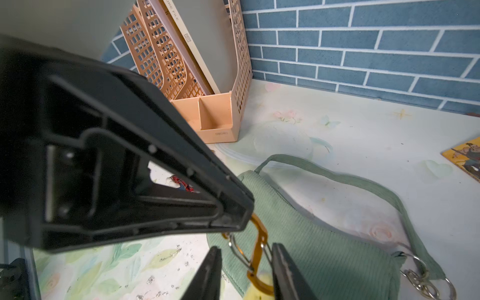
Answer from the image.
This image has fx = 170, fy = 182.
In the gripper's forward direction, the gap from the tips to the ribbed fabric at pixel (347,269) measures 7.8 centimeters.
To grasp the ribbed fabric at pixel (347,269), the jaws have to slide right.
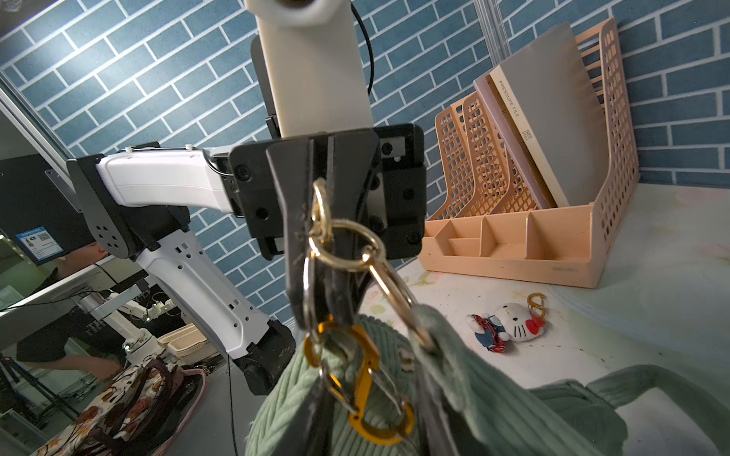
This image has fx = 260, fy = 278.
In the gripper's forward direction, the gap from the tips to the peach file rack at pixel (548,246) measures 30.6 centimeters.
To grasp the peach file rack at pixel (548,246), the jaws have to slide right.
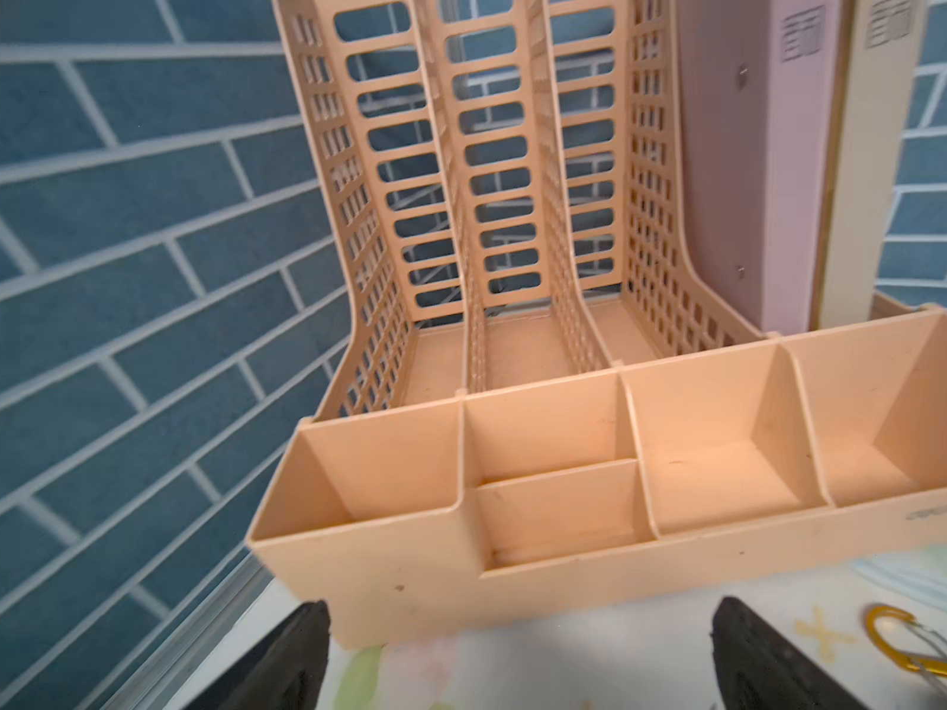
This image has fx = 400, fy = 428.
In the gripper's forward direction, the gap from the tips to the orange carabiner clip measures 3.2 centimeters.
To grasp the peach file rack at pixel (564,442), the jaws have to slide right.
